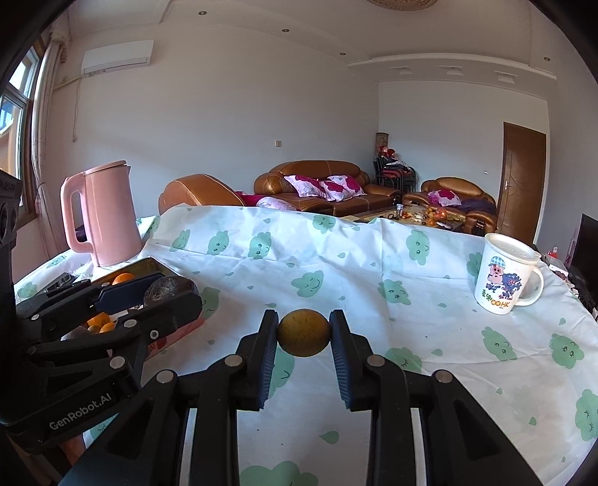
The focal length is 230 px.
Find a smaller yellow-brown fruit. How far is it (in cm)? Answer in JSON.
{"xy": [304, 332], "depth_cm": 10.6}
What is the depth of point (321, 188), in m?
2.622
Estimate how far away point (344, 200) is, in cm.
274.9
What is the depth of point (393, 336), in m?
0.218
